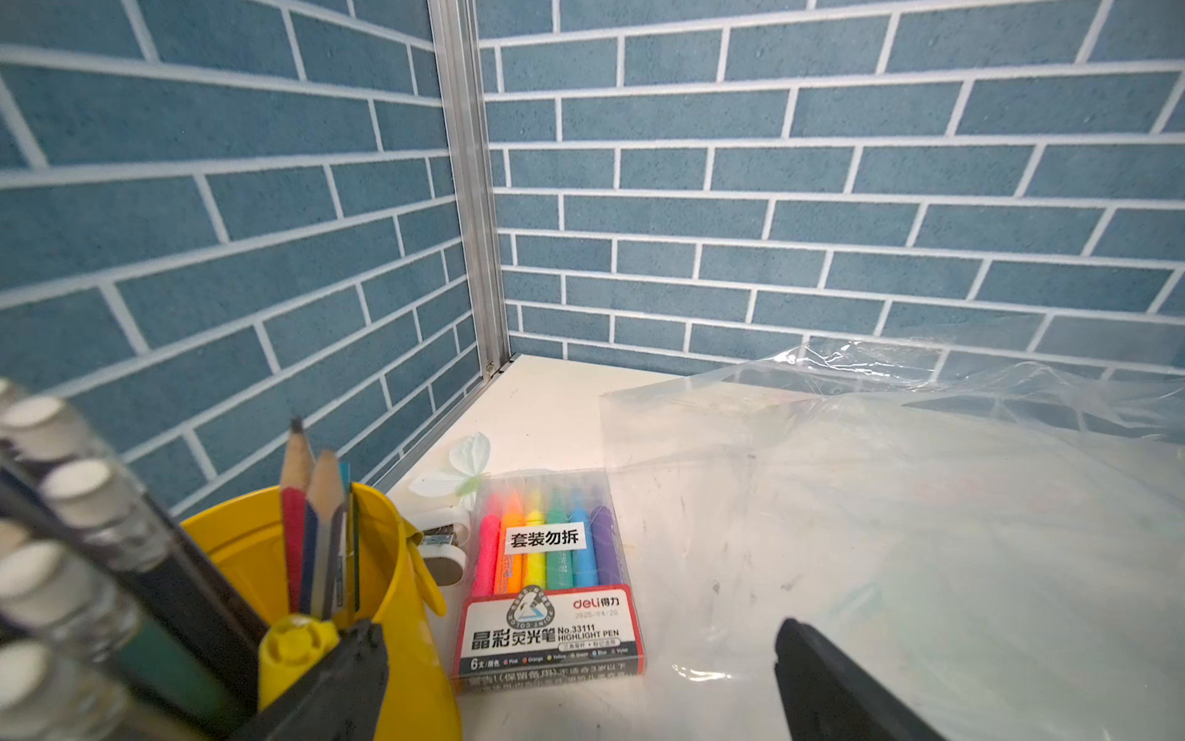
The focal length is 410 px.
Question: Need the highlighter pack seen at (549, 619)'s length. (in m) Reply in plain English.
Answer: Physically, the highlighter pack seen at (549, 619) is about 0.132 metres in length.

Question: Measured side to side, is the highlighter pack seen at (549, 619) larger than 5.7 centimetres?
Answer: yes

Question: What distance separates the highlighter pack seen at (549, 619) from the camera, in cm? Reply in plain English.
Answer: The camera sees the highlighter pack seen at (549, 619) at a depth of 22.1 centimetres.

